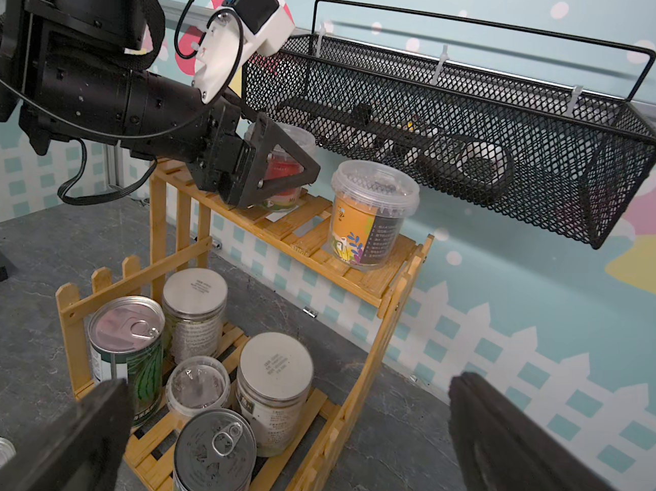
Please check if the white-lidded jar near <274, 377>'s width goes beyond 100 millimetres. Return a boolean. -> False
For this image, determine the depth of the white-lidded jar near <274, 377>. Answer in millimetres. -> ~369 millimetres.
